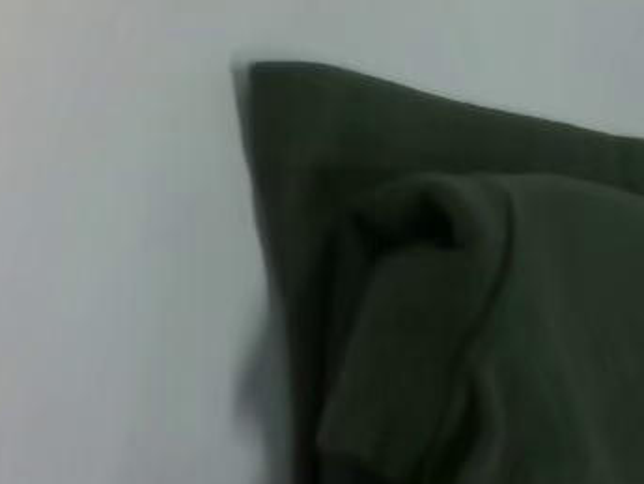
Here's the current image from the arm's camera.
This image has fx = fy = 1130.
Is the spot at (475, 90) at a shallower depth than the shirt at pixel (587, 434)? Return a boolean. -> False
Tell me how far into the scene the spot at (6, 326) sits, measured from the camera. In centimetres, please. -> Approx. 17.7 centimetres
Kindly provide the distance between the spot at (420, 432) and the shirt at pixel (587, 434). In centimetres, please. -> Approx. 3.1 centimetres
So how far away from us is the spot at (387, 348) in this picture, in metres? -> Approx. 0.189 metres
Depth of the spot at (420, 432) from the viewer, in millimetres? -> Approx. 185 millimetres
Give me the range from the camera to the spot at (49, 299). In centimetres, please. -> Approx. 18.2 centimetres
